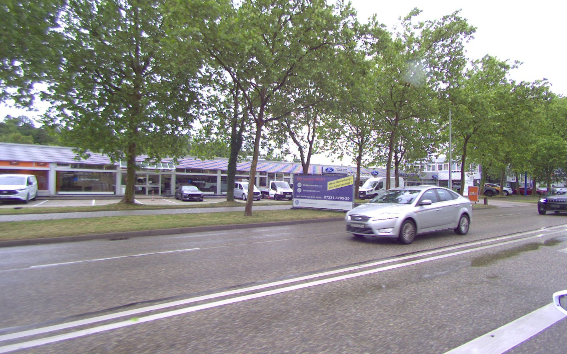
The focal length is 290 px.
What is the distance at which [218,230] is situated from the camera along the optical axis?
10.0 metres

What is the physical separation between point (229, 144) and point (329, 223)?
1259cm

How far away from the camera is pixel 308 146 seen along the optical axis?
882 inches

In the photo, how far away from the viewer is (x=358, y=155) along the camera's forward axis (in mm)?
25530

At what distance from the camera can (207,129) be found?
1941cm

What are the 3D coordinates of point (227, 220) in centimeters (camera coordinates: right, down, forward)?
(-224, 154, 1119)

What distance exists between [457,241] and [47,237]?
435 inches

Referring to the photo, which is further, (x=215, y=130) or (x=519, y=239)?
(x=215, y=130)

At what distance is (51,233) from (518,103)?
26.9 metres

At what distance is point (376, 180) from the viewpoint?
29.9m

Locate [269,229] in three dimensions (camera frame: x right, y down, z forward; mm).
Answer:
(-543, 1650, 9916)

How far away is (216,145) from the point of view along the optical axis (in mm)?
22158

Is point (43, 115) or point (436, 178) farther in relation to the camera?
point (436, 178)

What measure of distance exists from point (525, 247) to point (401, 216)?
2756mm

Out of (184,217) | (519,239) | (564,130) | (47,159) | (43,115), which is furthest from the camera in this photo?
(564,130)

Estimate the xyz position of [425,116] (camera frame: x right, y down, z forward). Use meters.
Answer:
(7.57, -3.23, 15.70)

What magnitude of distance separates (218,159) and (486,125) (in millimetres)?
25245

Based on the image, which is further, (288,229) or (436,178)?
(436,178)

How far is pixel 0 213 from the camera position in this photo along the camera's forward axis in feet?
38.3

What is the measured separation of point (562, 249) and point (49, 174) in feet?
107

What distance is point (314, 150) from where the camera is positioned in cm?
2794

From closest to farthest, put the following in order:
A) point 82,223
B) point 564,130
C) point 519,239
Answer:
point 519,239 < point 82,223 < point 564,130

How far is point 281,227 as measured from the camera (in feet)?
34.6
